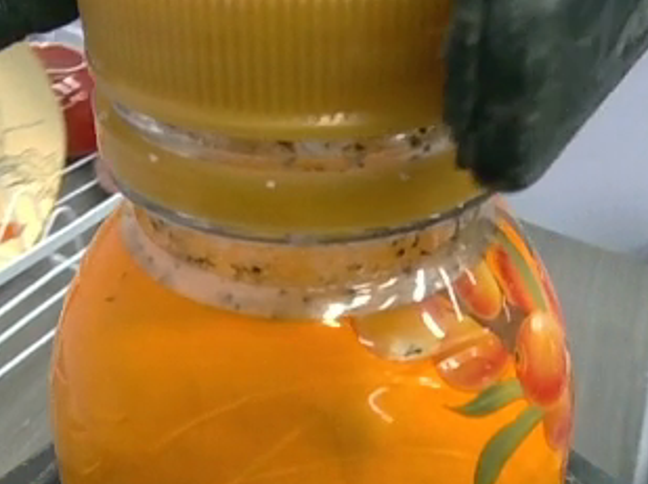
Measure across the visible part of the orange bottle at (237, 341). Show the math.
Physical size ≈ 5.5 cm
Edges: (56, 354), (560, 320)
Size in the image = √((560 - 56)² + (354 - 320)²) = 505 px
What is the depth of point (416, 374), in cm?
7.7
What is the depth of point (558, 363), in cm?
9.0
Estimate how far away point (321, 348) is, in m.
0.07
